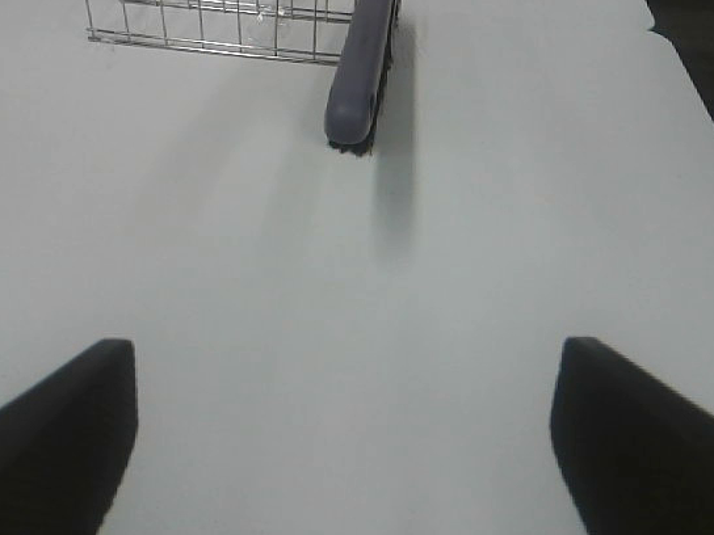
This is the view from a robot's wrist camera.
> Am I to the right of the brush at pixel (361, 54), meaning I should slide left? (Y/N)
N
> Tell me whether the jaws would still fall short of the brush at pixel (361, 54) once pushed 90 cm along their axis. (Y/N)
N
